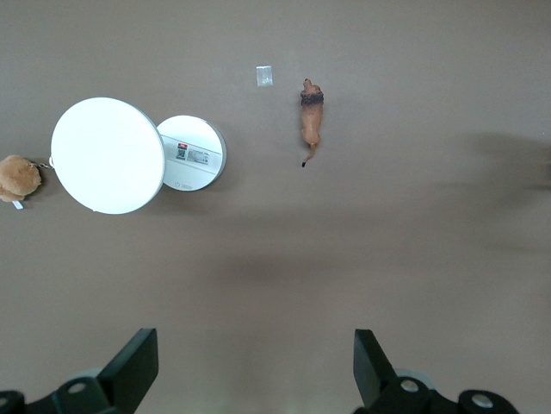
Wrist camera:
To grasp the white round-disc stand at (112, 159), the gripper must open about ten centimetres.
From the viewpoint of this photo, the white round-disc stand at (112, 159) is thirty-four centimetres away.
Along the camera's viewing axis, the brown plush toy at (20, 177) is fifty-three centimetres out.
